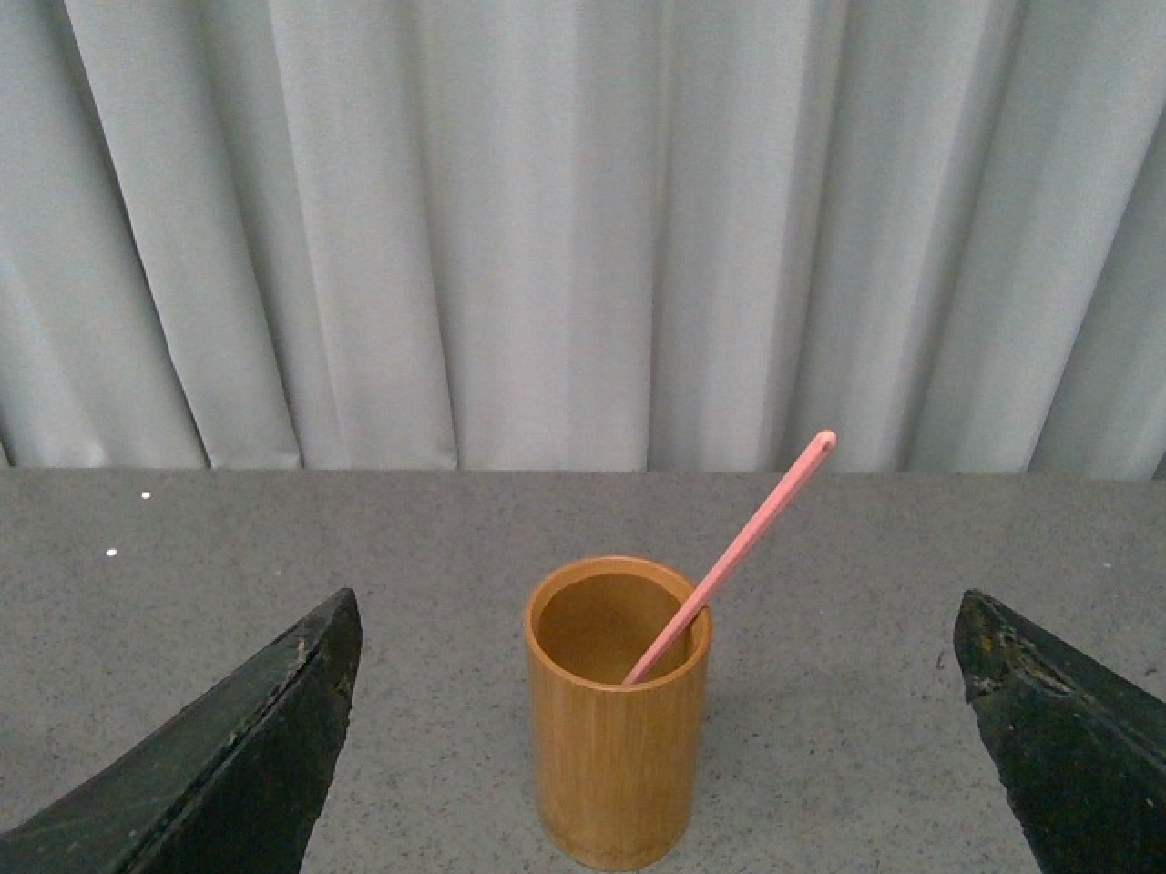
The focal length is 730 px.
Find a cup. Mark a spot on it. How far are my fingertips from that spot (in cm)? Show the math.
Where the fingertips would meet: pixel (640, 608), depth ≈ 10.0 cm
Cup: pixel (613, 745), depth ≈ 29.2 cm
Ahead = object depth − fingertip depth = 29.2 − 10.0 = 19.2 cm
Right of the fingertips ≈ 0.4 cm
Down from the fingertips ≈ 9.9 cm
Total distance = √(ahead² + right² + down²) = √(19.2² + 0.4² + 9.9²) = 21.6 cm
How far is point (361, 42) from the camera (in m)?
0.466
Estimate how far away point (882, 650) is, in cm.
46.2
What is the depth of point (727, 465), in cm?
66.2
